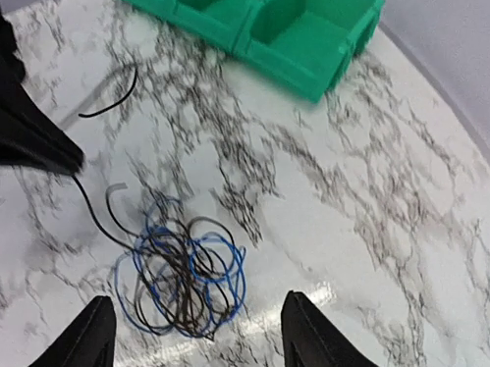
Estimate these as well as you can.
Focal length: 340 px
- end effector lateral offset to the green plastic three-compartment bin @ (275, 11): Right by 4.0 in.
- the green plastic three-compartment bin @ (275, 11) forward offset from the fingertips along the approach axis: 14.5 in.
